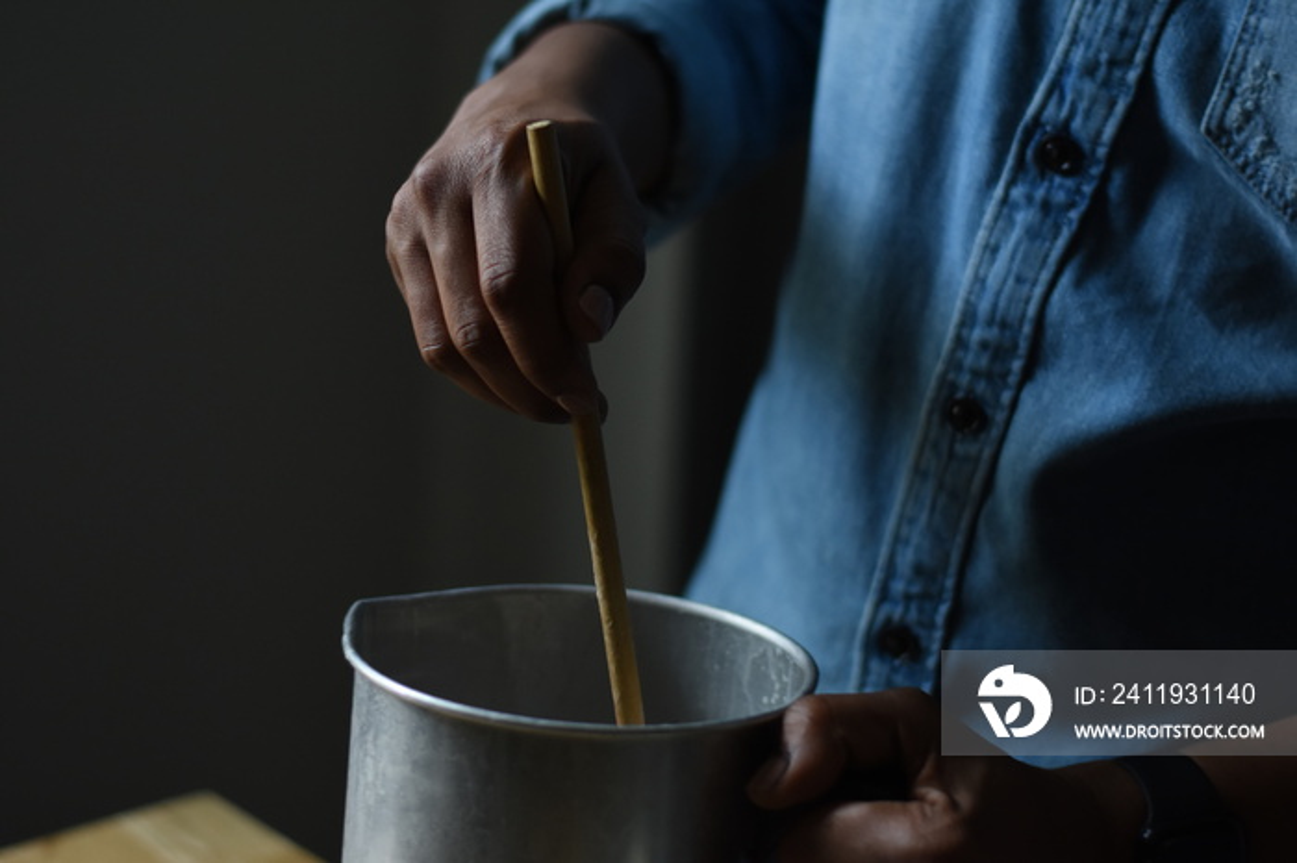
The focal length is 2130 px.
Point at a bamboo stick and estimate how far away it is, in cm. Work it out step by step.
Location: (593, 460)
Endpoints: (543, 121), (632, 721)
Apparent size = sqrt((632 - 543)**2 + (721 - 121)**2) = 607 px
Physical size ~ 19.5 cm
Distance from the camera = focal length * physical size / apparent size = 2130 * 19.5 / 607 = 68.4 cm
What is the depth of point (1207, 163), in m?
0.818
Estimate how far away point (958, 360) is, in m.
0.881
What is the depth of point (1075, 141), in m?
0.850
